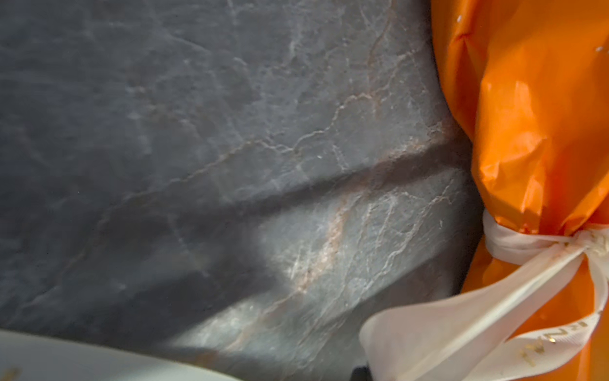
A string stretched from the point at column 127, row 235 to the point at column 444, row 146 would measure 0.129 m.
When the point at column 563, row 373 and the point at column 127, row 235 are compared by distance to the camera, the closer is the point at column 127, row 235.
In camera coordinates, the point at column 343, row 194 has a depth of 0.127 m.
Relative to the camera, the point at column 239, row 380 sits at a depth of 0.118 m.
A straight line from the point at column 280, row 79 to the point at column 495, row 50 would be 0.073 m long.
